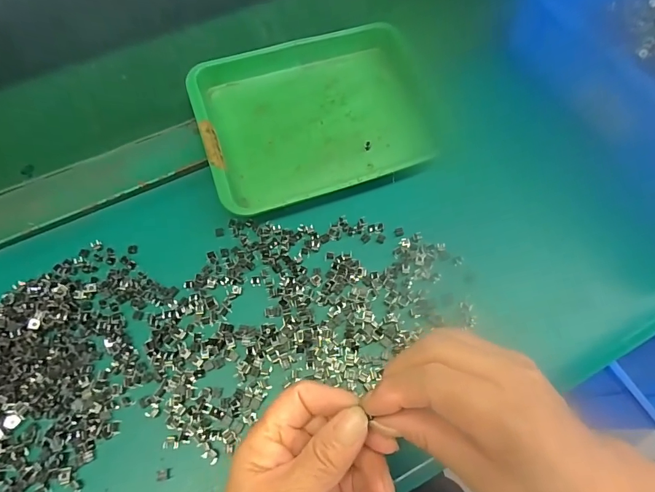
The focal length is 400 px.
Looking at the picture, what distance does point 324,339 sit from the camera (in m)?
0.29

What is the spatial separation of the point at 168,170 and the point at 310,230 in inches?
5.77

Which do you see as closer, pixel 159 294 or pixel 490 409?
pixel 490 409

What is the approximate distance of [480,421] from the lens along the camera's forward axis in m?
0.17

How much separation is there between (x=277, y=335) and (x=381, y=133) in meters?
0.21

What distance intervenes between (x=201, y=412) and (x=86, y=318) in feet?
0.39

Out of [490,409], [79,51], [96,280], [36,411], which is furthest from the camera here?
[79,51]

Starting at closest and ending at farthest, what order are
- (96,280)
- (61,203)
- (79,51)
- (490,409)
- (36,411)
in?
(490,409) < (36,411) < (96,280) < (61,203) < (79,51)

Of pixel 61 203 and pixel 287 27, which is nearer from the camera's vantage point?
pixel 61 203

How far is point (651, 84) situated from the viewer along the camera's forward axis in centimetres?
37.7

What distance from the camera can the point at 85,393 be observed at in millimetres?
277

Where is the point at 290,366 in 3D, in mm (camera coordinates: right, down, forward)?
(-26, 85, 284)

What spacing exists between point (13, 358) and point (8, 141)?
228 mm

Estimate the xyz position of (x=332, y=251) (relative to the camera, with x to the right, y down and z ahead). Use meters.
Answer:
(0.004, 0.004, 0.325)

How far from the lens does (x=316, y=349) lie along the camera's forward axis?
28.8cm

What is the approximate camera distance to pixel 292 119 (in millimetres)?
382

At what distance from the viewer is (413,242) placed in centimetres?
32.8

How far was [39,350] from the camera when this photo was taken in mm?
285

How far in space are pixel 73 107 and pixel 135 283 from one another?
8.67 inches

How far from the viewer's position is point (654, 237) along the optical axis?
337 millimetres

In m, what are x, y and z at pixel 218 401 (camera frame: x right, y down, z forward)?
(-0.075, 0.106, 0.273)

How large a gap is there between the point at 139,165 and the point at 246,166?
0.10m

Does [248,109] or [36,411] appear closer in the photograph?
[36,411]
